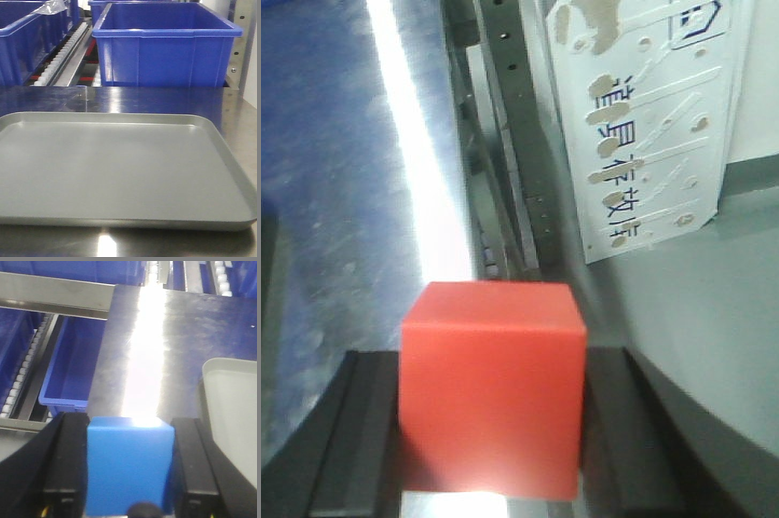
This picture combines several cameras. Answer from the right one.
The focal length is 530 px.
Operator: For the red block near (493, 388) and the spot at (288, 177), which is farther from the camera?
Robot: The spot at (288, 177), I'd say.
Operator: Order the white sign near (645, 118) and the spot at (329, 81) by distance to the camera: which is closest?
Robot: The spot at (329, 81).
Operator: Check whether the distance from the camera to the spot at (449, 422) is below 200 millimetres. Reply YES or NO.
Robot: YES
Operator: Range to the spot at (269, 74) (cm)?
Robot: About 42.9 centimetres.
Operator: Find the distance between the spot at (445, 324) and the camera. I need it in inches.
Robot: That's 3.7 inches.
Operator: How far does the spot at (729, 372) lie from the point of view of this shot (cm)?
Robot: I'd say 107.0 centimetres.
